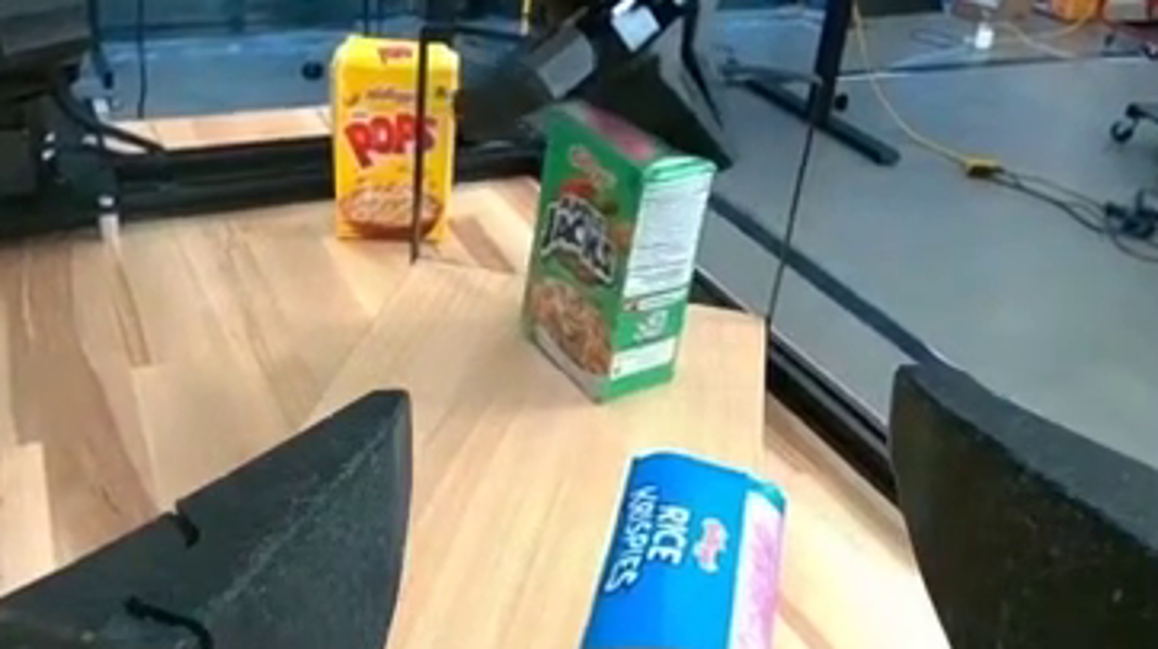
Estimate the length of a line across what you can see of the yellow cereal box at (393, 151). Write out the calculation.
True size ~ 13.4 cm
Opposite edges: (393, 39), (393, 238)
Apparent size = 238 - 39 = 199 px
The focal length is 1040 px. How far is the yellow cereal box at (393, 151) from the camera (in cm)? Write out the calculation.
Distance = focal length * true size / apparent size = 1040 * 13.4 / 199 = 70.0 cm
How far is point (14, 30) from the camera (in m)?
0.593
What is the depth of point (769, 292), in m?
2.575
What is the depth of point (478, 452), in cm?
44.1
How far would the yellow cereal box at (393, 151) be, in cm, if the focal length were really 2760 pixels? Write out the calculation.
Distance = focal length * true size / apparent size = 2760 * 13.4 / 199 = 185.8 cm
